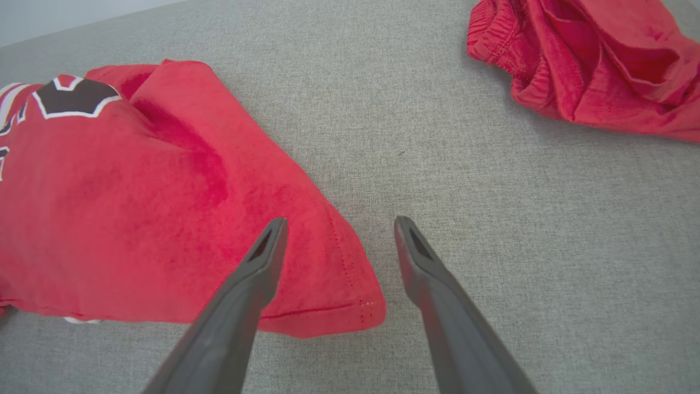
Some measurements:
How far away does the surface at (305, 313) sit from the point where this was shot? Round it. 12 centimetres
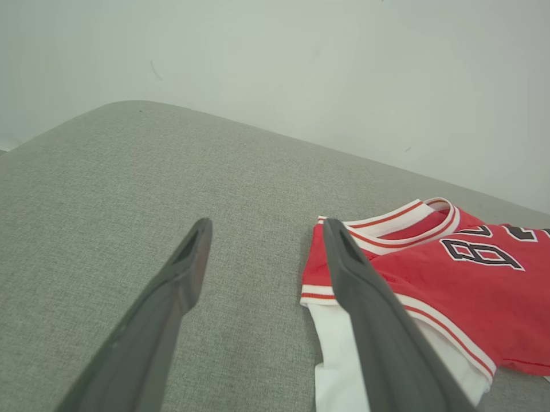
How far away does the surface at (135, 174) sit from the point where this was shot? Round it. 27 centimetres
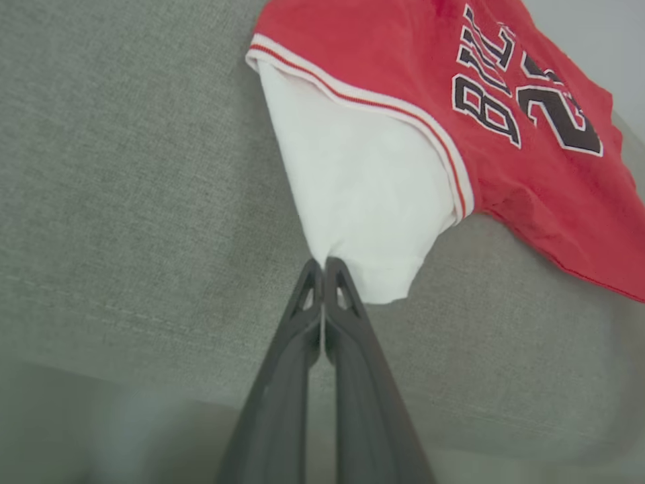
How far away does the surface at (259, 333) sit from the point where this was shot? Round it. 15 centimetres
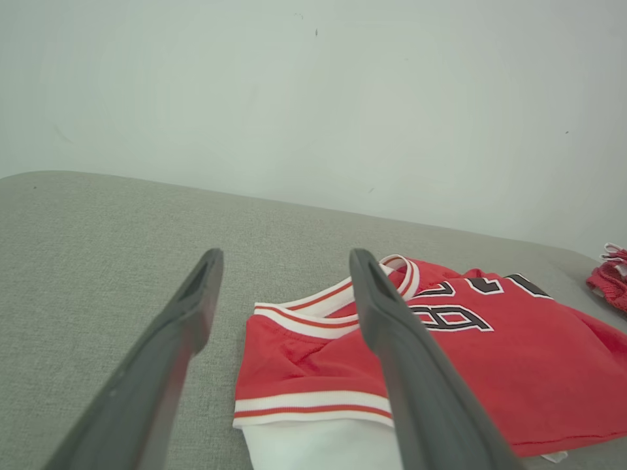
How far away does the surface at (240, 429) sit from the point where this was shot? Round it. 18 centimetres
